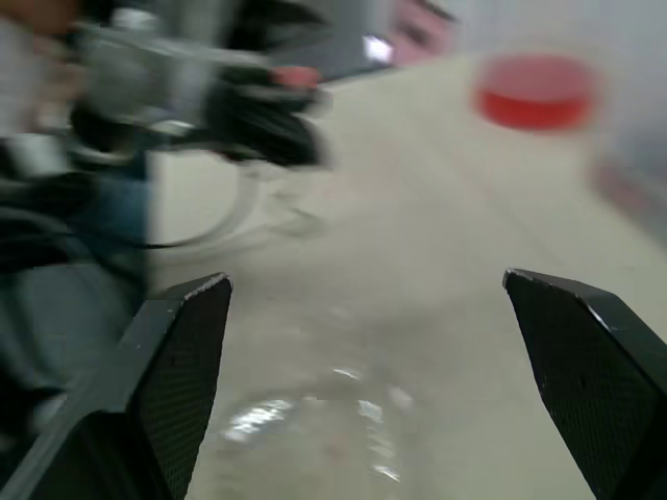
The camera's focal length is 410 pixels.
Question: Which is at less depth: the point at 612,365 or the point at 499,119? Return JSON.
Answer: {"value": "point at 612,365"}

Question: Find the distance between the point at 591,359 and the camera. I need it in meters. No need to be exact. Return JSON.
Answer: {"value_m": 0.07}

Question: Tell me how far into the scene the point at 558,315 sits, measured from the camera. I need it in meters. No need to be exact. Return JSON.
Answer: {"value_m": 0.08}

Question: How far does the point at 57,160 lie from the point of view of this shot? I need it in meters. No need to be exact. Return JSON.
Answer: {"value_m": 0.37}

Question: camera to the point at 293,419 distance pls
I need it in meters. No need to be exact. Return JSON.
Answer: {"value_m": 0.32}

